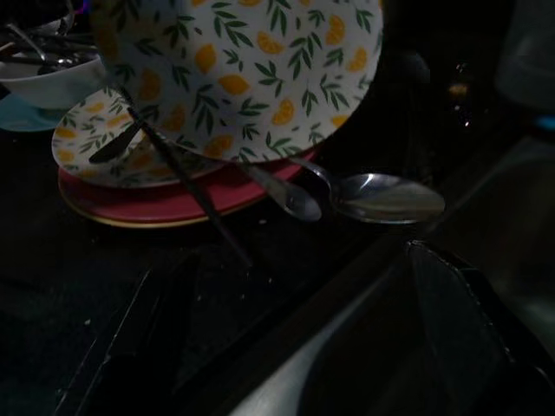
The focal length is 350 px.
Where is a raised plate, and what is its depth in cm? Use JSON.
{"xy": [251, 78], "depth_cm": 24.3}
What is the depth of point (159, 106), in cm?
22.7
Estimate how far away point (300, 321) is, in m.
0.183
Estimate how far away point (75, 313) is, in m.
0.182
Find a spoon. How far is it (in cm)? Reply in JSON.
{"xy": [386, 198], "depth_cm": 20.2}
